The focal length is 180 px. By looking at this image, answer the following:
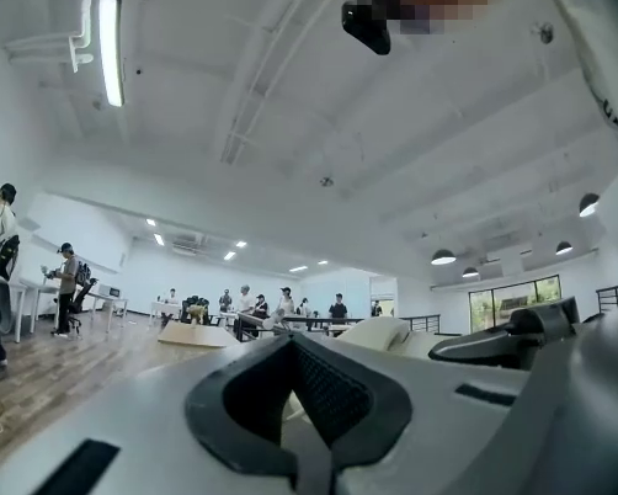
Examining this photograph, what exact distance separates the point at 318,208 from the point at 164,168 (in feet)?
9.573

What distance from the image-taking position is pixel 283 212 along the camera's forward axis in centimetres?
333.9

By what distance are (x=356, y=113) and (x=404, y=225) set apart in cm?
389.6

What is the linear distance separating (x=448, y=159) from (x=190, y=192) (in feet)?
14.545

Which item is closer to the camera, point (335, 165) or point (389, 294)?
point (335, 165)

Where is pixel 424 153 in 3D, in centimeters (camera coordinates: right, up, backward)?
(200.3, 158.8, -276.1)

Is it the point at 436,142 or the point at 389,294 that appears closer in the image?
the point at 436,142

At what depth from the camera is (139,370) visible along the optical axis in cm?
166.9

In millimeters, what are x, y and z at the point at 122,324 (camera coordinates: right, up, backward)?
(-4835, -2098, -3276)

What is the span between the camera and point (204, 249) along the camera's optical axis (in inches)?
202.78

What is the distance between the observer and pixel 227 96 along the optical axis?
1.717 m

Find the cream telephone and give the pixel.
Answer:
[374,331]

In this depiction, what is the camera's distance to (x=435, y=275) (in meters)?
6.641

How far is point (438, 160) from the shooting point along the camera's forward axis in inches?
112.61

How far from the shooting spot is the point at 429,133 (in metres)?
2.382

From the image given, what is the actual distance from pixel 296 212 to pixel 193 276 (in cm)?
419.7

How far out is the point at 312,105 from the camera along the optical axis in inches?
82.41

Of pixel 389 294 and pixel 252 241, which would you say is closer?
pixel 252 241
